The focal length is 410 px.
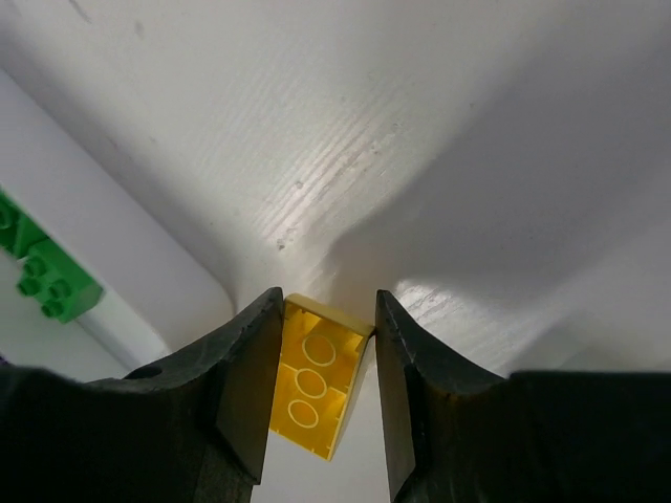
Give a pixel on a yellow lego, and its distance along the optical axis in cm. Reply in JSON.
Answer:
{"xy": [316, 383], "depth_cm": 15.3}

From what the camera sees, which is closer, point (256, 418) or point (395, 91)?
point (256, 418)

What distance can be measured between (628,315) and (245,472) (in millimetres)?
128

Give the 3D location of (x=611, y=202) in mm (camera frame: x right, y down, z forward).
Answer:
(82, -14, 125)

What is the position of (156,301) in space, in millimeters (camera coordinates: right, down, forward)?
(-73, 20, 160)

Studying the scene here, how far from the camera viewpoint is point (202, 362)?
8.2 centimetres

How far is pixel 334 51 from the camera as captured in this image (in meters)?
0.14

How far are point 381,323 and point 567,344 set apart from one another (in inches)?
3.00

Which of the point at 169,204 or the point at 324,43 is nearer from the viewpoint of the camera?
the point at 324,43

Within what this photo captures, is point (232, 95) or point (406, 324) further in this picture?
point (232, 95)

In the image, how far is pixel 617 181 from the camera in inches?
4.82

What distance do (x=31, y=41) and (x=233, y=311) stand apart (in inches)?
5.67

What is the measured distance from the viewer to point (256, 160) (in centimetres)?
16.0

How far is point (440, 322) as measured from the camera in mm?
161

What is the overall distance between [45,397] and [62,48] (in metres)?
0.19

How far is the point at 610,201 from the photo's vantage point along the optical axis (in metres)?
0.12

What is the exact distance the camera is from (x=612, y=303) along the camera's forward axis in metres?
0.14

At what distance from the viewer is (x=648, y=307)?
133 millimetres
